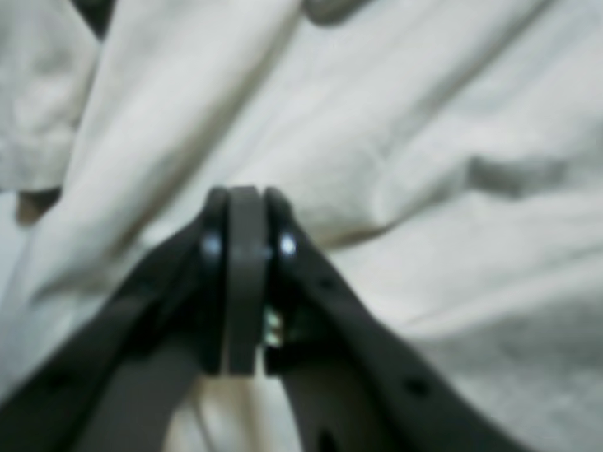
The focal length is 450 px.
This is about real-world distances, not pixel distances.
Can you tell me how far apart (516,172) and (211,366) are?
0.372 feet

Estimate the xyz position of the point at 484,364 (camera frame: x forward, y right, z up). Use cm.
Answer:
(15.1, 5.8, -4.5)

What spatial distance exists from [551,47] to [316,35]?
0.243 feet

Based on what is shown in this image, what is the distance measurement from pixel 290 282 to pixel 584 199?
0.114 meters

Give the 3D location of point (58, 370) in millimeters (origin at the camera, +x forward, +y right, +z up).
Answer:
(61, -36, -22)

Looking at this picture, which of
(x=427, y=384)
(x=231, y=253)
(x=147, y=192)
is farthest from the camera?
(x=147, y=192)

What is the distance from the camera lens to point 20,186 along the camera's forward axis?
0.462 ft

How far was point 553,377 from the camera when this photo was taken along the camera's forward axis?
154mm

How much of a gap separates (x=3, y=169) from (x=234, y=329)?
105mm

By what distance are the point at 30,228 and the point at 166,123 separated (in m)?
0.060

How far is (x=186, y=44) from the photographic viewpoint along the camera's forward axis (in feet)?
0.469

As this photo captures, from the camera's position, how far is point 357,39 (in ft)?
0.499

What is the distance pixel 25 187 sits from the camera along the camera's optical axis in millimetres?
141

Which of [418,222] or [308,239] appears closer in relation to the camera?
[308,239]

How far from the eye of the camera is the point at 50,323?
0.127 metres

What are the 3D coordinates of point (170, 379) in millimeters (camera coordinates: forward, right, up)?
(86, -26, -31)

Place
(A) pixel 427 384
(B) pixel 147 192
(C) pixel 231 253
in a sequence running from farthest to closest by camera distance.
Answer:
(B) pixel 147 192, (C) pixel 231 253, (A) pixel 427 384

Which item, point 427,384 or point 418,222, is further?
point 418,222

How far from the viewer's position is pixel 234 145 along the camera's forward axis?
14.9cm

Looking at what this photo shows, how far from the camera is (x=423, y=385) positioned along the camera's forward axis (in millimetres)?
67

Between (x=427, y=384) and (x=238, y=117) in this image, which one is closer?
(x=427, y=384)

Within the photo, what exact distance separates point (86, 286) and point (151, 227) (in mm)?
28

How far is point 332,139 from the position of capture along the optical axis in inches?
5.71
